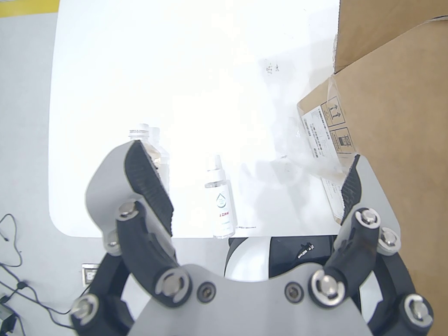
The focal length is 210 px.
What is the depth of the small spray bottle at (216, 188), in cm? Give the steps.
Actual size: about 13.6 cm
Endpoints: (210, 157), (226, 238)
Apparent size = sqrt((226 - 210)^2 + (238 - 157)^2) = 83 px
Depth = focal length * actual size / apparent size = 210 * 13.6 / 83 = 34.4 cm
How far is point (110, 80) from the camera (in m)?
0.368
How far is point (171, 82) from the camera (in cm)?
37.6
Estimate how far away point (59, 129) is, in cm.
36.1
